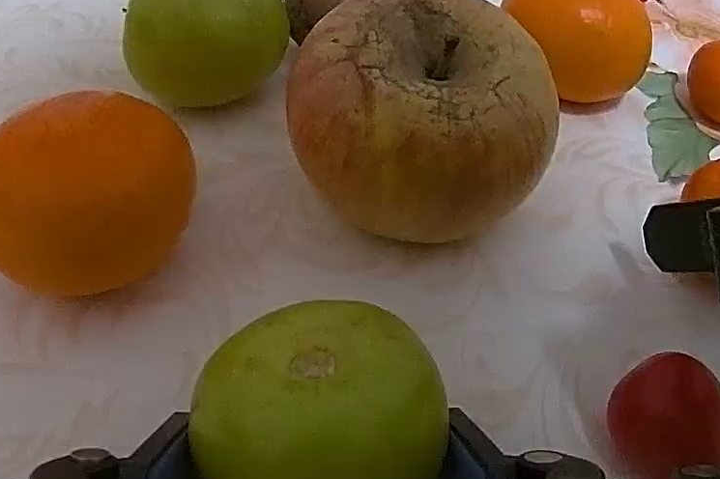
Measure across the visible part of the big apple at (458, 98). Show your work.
True size ≈ 7.1 cm
Edge pixels: (285, 97), (558, 100)
Size in the image = √((558 − 285)² + (100 − 97)²) = 273 px
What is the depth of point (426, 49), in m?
0.177
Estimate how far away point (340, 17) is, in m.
0.178
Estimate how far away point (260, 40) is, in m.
0.221
